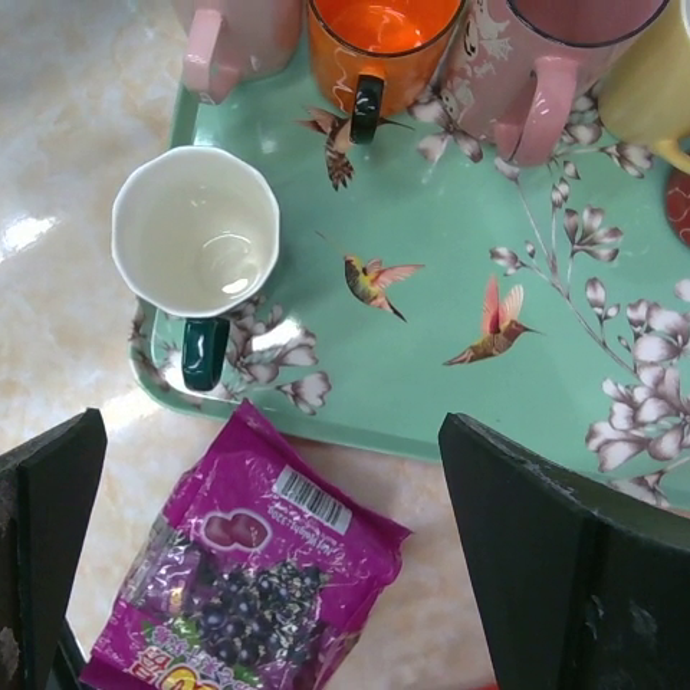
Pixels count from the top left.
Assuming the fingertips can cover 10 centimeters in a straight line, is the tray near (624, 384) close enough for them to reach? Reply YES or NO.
NO
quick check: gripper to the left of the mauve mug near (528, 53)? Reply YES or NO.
YES
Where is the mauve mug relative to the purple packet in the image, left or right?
right
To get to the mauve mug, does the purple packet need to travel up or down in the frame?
up
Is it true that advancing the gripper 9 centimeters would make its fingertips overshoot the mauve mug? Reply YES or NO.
NO
